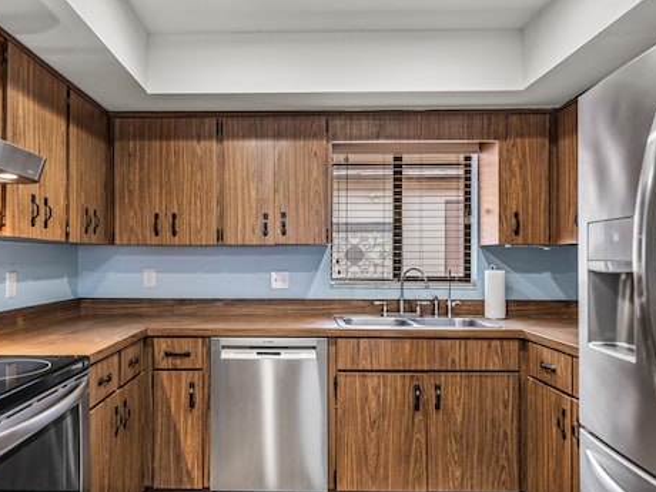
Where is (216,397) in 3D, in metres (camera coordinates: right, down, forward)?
(-0.59, 0.79, 2.68)

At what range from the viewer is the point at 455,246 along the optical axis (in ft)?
11.6

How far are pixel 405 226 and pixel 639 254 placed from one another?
87.5 inches

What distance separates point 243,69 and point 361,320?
1.58 metres

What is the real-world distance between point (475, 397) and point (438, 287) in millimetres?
858

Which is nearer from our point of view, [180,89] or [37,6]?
[37,6]

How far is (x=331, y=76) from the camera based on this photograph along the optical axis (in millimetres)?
2817

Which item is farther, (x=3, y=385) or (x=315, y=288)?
(x=315, y=288)

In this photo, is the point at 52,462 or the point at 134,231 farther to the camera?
the point at 134,231

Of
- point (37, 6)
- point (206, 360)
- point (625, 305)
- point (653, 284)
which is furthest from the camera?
point (206, 360)

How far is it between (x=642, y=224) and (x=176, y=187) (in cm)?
242

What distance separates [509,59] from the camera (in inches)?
113

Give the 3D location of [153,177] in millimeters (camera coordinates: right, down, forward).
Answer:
(-1039, -405, 3074)

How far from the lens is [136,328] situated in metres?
2.60

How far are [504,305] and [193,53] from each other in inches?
90.4

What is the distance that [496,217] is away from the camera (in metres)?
3.22

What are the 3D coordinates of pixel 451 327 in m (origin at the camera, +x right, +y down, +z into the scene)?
(0.70, 0.47, 3.09)

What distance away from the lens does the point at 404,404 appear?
9.05 feet

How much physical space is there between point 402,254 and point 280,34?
5.05 feet

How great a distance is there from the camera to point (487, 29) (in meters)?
2.86

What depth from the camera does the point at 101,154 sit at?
2.94 m

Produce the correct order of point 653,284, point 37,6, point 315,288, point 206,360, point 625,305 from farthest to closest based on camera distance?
1. point 315,288
2. point 206,360
3. point 37,6
4. point 625,305
5. point 653,284

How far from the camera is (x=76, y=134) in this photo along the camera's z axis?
2592mm
